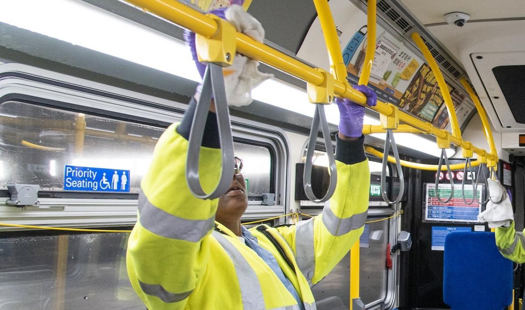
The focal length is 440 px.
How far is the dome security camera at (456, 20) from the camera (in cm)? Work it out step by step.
Edge pixels: (444, 15), (467, 21)
Actual size: about 13.5 cm
Size in pixels = sqrt((467 - 444)^2 + (21 - 15)^2) = 24 px
Depth = focal length * actual size / size in pixels = 440 * 13.5 / 24 = 247.5 cm
